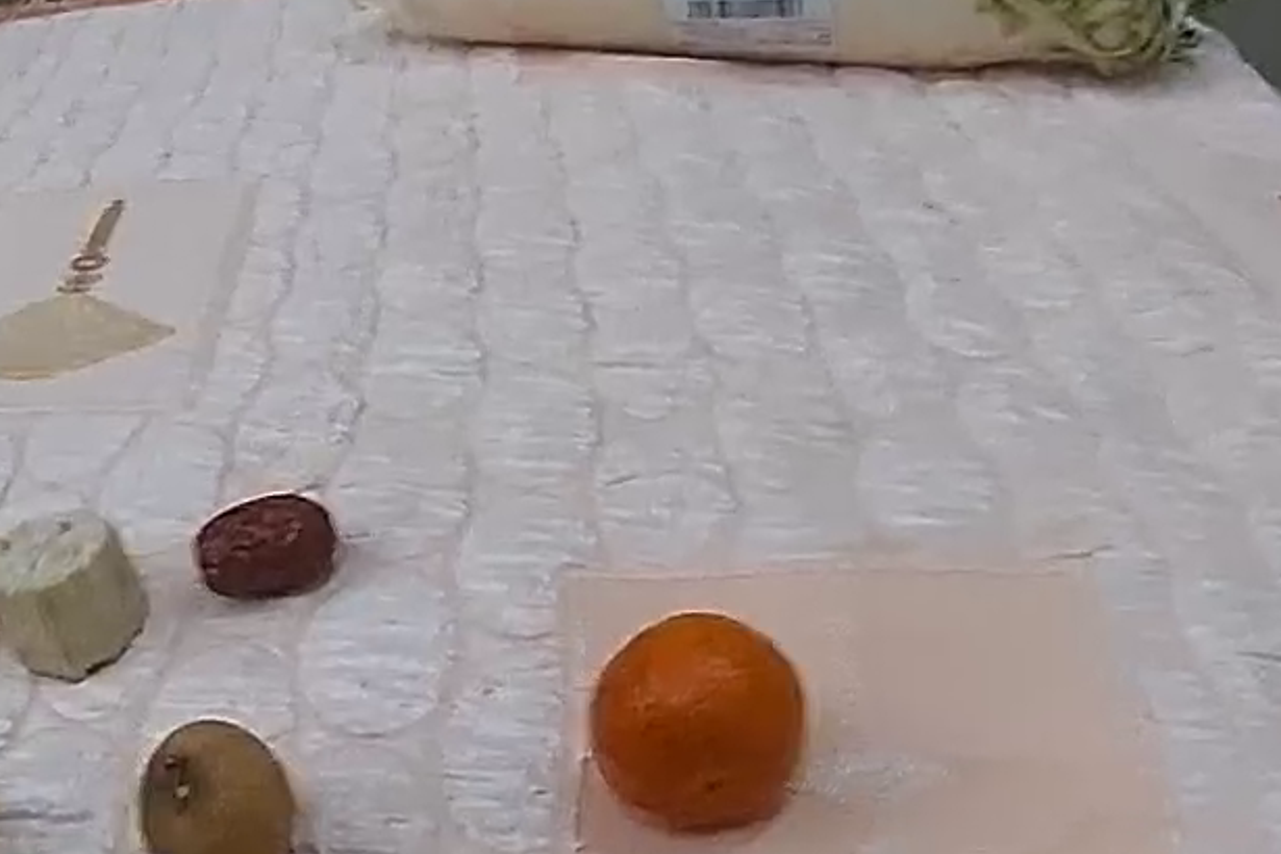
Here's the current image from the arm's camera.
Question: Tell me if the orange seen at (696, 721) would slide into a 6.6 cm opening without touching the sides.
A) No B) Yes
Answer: B

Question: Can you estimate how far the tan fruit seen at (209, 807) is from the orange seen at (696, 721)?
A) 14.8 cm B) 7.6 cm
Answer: B

